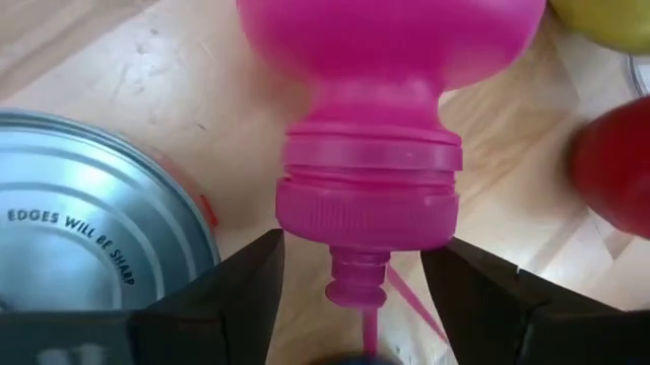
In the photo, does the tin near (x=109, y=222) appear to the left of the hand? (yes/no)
yes
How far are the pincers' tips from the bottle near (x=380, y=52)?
My estimate: 62mm.
